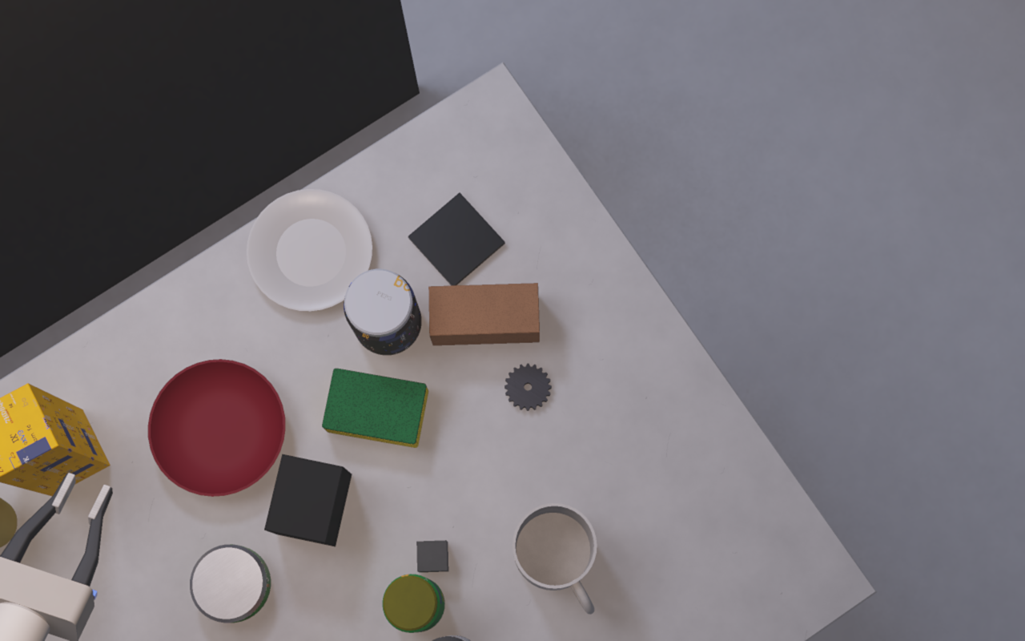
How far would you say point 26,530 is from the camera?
4.437 ft

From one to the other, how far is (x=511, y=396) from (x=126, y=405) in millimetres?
442

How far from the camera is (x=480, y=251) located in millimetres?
1704

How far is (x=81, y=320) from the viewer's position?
253.3 cm

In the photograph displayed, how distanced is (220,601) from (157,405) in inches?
9.10

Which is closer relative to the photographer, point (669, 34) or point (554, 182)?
point (554, 182)

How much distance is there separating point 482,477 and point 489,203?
0.32 m

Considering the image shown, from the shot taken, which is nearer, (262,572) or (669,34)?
(262,572)

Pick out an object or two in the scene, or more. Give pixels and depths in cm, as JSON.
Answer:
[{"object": "box", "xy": [484, 314], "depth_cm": 163.5}]

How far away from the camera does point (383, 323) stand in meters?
1.58

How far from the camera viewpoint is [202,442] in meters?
1.67

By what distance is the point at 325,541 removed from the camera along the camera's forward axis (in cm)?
156.4

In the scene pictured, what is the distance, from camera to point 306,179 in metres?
2.58

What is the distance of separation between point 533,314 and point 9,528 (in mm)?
626

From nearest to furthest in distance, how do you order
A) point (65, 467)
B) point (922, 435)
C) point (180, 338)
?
1. point (65, 467)
2. point (180, 338)
3. point (922, 435)

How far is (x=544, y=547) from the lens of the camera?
5.378ft

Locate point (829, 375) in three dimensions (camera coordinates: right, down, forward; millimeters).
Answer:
(540, 94, 2499)

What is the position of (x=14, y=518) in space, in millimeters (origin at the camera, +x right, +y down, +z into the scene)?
(-558, 221, 1639)
